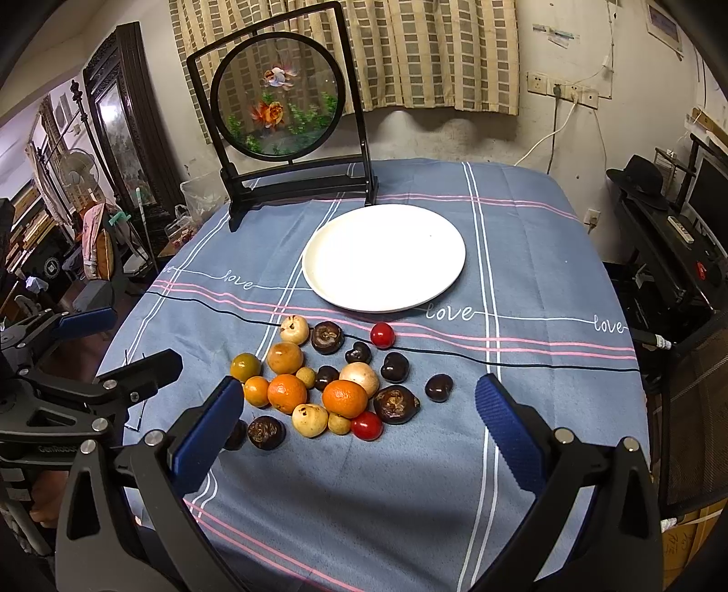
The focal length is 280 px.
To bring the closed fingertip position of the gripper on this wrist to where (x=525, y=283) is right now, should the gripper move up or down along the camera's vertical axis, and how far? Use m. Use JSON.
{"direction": "up", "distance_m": 0.057}

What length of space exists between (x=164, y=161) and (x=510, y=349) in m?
1.808

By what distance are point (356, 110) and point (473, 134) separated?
759 millimetres

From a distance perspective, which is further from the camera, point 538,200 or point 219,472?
point 538,200

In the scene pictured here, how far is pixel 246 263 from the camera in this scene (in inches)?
20.23

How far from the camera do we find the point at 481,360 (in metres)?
0.307

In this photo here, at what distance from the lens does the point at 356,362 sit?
0.315 m

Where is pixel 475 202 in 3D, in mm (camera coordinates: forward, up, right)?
(506, 190, 230)

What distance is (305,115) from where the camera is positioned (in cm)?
47.5

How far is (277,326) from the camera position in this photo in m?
0.403

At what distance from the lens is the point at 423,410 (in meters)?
0.285

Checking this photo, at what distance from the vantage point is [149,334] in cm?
42.5

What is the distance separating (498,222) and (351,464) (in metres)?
0.453

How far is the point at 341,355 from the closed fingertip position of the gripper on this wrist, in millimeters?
229

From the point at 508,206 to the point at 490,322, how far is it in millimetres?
290

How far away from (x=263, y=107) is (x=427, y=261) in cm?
45.9

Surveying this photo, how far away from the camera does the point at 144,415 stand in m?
0.313

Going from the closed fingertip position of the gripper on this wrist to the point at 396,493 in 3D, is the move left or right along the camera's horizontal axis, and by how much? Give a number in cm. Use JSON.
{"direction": "right", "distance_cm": 3.4}

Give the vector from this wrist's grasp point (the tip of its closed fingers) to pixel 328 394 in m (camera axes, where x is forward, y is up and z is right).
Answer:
(0.132, -0.058, -0.033)

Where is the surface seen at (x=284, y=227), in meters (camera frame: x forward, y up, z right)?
(0.572, 0.150, -0.165)

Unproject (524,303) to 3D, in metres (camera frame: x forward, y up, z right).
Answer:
(0.342, -0.008, 0.228)

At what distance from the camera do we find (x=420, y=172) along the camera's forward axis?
2.062 ft

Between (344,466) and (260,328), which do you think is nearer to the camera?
(344,466)

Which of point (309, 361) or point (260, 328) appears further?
point (260, 328)

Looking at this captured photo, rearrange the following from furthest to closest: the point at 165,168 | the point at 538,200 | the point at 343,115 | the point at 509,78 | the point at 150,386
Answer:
1. the point at 165,168
2. the point at 343,115
3. the point at 509,78
4. the point at 538,200
5. the point at 150,386

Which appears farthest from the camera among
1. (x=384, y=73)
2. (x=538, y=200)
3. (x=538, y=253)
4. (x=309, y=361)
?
(x=384, y=73)

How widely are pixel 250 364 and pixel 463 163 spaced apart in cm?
66.5
